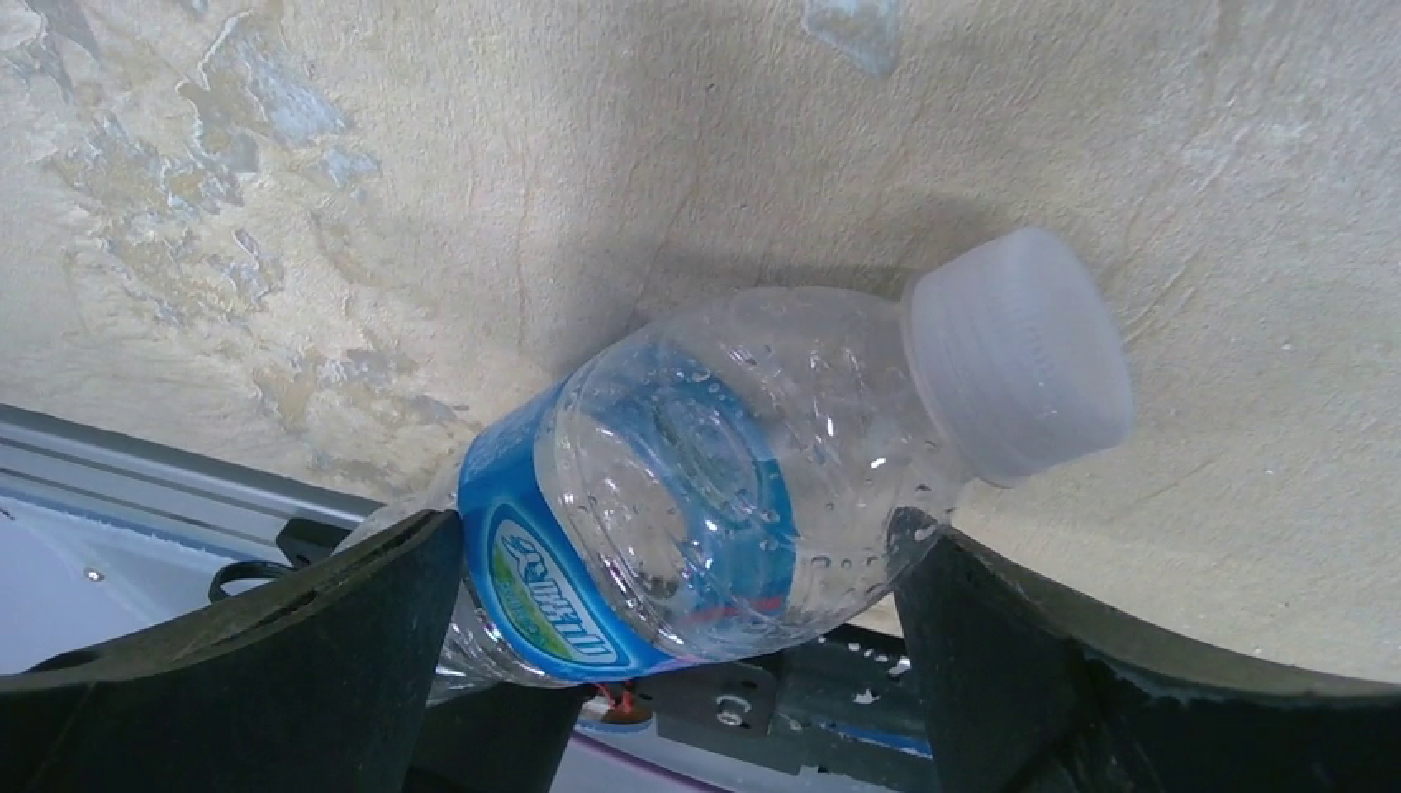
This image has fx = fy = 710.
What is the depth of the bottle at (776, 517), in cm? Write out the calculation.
True size ≈ 5.9 cm
Endpoints: (670, 318), (834, 627)
Size in pixels = √((834 - 670)² + (627 - 318)²) = 350 px
Depth = focal length × true size / size in pixels = 710 × 5.9 / 350 = 12.0 cm
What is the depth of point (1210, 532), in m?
0.156
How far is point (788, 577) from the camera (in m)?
0.111
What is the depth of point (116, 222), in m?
0.178
